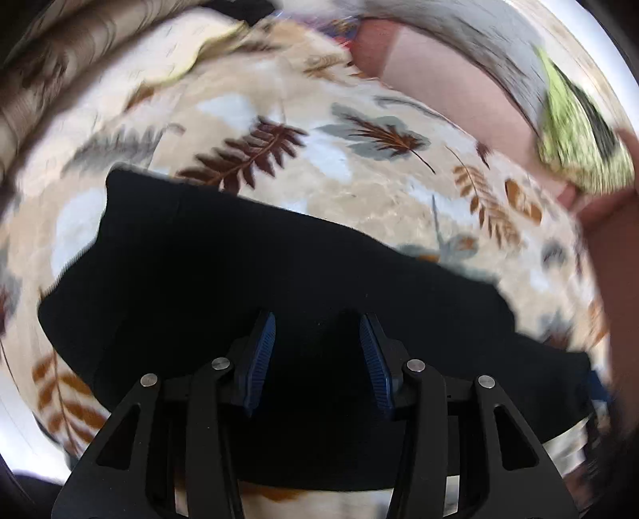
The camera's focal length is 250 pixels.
Is pixel (391, 109) nearer the camera than the black pants at (279, 260), or is it the reverse?
a: pixel (391, 109)
b: the black pants at (279, 260)
b
Note to self: check how much farther pixel (330, 181) is from the camera than pixel (113, 301).
a: 66 millimetres
b: 107 millimetres
b
At what distance from the camera does pixel (469, 248) appear?
a: 108 millimetres
b: 76 millimetres
c: 214 millimetres
d: 152 millimetres
c
Where along the depth axis is pixel (372, 410), counting from the camera?
a: 109 millimetres
b: 209 millimetres
a
